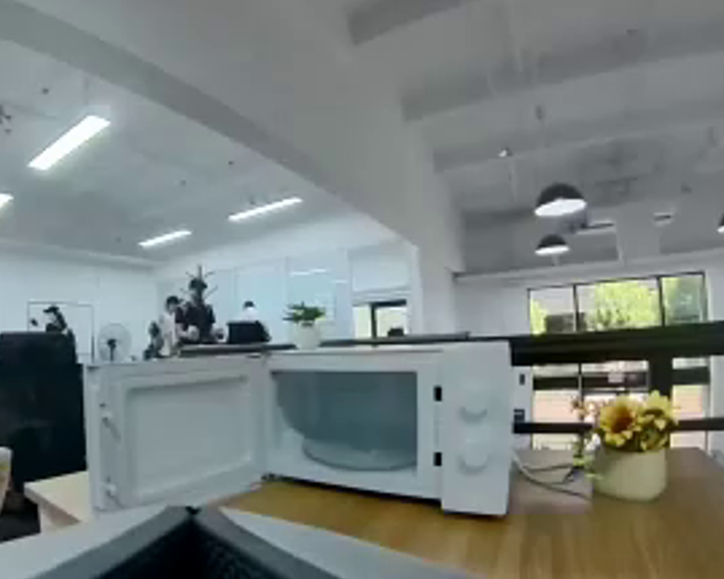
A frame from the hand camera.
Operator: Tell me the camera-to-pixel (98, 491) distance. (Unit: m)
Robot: That's 0.43m.
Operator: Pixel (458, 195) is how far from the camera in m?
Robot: Around 6.20m.
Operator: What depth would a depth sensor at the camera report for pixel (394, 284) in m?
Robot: Roughly 5.58m from the viewpoint.
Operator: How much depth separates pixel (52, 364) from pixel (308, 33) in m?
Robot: About 1.50m further away.
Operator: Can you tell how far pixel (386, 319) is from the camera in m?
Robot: 5.56m or so.
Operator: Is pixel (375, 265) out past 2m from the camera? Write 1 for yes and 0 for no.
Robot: 1
